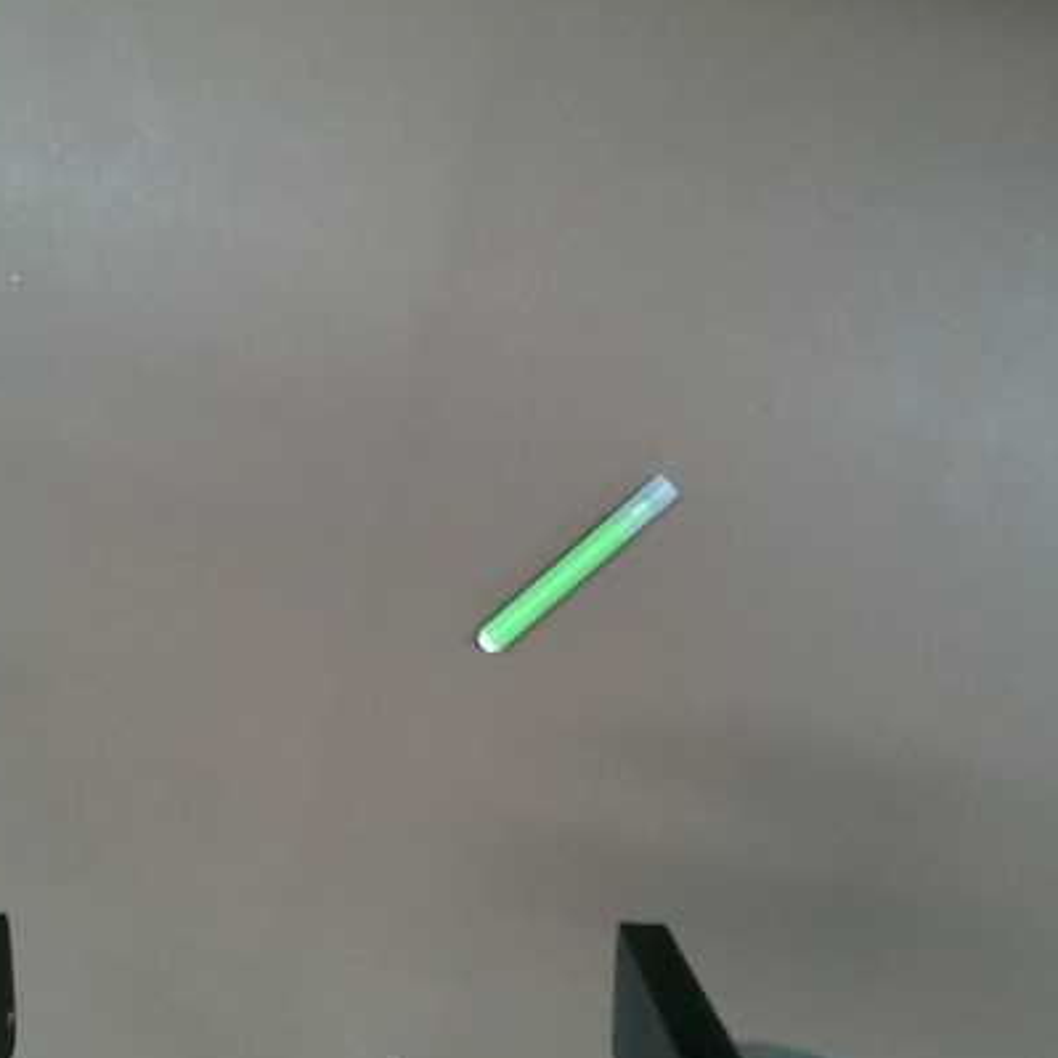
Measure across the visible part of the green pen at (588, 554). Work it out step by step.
Real span ≈ 13.4 cm
Edge pixels: (481, 648), (669, 484)
Apparent span = √((669 - 481)² + (648 - 484)²) = 249 px
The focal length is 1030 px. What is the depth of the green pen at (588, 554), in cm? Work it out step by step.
Distance from the camera = focal length × real span / apparent span = 1030 × 13.4 / 249 = 55.4 cm
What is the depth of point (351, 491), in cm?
56.5
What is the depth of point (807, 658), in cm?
56.5
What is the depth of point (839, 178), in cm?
52.1
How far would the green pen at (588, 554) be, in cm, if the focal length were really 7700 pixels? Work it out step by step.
Distance from the camera = focal length × real span / apparent span = 7700 × 13.4 / 249 = 414.4 cm
